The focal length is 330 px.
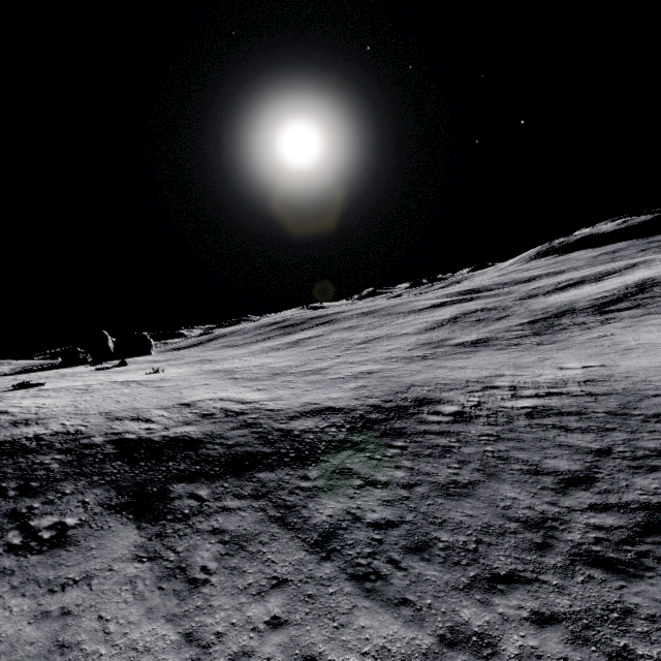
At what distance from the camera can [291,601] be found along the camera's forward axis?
327 inches

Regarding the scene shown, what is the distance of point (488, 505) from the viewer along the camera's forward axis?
33.7ft

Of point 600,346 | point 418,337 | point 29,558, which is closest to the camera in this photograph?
point 29,558

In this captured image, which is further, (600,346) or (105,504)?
(600,346)

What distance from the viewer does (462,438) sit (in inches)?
567

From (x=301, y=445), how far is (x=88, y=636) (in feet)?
31.3

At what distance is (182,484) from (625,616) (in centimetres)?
1427

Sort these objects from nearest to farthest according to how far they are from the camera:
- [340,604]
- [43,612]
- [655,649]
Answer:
[655,649]
[340,604]
[43,612]

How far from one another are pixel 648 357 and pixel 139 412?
31465 millimetres

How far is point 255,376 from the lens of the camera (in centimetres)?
3259

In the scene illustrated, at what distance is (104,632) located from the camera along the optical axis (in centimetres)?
807

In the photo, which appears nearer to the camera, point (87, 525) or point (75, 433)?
point (87, 525)

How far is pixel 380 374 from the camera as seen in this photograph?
86.2 ft

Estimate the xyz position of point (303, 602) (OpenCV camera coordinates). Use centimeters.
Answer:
(-68, 678, 823)

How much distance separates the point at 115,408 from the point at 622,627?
2694 centimetres

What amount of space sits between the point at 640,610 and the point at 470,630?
341cm

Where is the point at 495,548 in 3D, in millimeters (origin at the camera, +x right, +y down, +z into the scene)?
(4365, 5788, 8758)

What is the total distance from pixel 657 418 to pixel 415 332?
3103cm

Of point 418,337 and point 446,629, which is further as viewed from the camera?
point 418,337

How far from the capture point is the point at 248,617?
26.5 feet

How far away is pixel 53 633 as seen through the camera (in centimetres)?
810

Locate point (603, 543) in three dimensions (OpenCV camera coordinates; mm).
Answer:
(6851, 5349, 8289)

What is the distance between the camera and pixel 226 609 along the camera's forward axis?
27.3 ft
